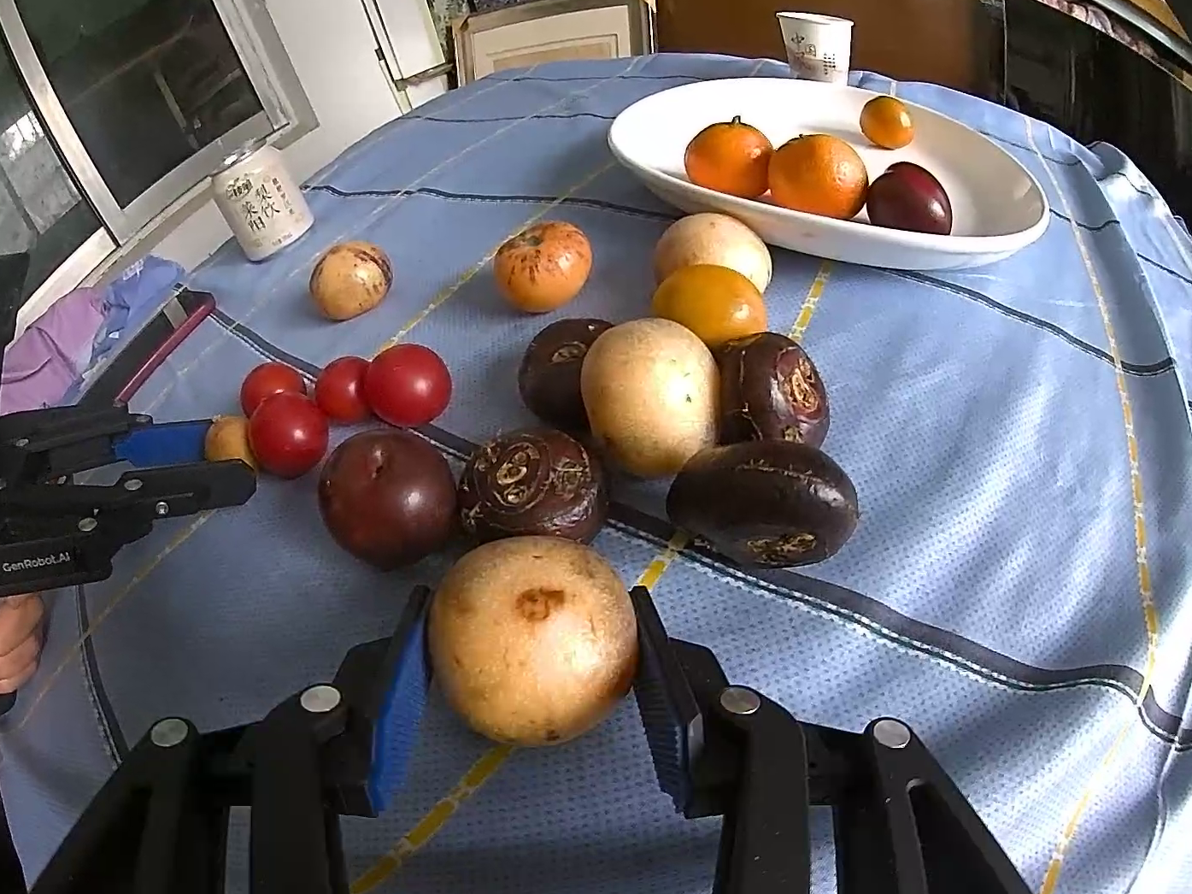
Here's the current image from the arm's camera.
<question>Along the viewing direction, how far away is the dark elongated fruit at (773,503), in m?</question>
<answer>about 0.104m</answer>
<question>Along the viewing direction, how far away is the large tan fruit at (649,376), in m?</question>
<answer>about 0.133m</answer>
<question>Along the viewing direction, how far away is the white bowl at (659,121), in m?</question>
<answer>about 0.279m</answer>
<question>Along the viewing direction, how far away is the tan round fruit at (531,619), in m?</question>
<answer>about 0.096m</answer>
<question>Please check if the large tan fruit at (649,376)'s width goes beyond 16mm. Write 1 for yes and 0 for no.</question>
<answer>1</answer>
